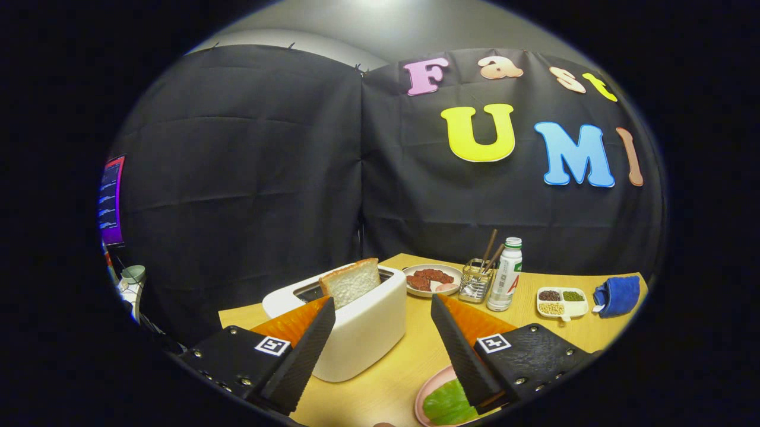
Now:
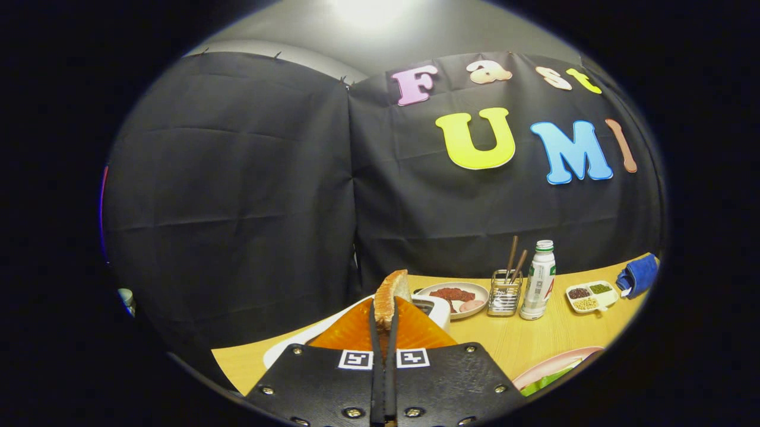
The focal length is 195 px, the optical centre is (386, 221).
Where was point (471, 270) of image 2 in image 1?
[457, 255]
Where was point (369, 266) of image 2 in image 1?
[370, 242]
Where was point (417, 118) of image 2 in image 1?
[424, 109]
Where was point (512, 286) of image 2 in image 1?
[485, 275]
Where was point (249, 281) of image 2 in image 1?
[260, 250]
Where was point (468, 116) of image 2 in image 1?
[472, 110]
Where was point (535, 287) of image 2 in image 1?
[499, 280]
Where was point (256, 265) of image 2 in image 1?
[267, 236]
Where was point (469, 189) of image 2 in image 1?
[466, 179]
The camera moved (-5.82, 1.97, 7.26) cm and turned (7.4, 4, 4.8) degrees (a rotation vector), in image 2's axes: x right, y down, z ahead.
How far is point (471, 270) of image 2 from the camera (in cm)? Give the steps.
Same point in image 1: (457, 255)
Lens distortion: too large to triangulate
Depth ≈ 64.2 cm
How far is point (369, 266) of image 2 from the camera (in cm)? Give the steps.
Same point in image 1: (370, 242)
Lens distortion: too large to triangulate
Depth ≈ 86.8 cm
